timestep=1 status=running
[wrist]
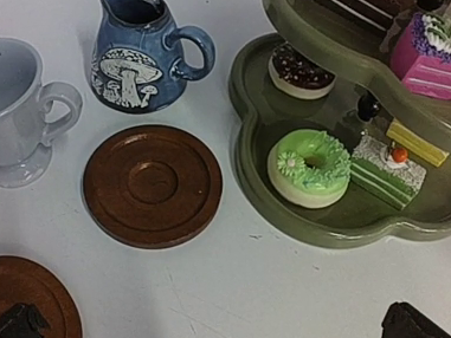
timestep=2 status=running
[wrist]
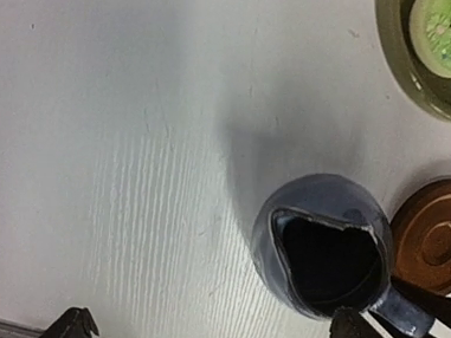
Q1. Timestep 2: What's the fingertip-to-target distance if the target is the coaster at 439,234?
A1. It measures 11 inches.

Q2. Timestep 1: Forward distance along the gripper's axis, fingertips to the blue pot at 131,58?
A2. Around 10 inches forward.

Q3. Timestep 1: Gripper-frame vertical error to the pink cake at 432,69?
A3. I'd say 1 inch up.

